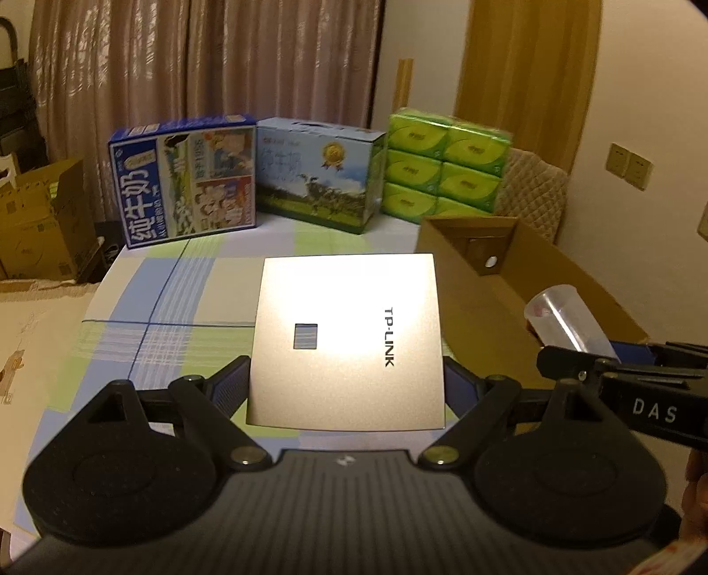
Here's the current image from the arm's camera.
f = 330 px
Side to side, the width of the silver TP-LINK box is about 8 cm.
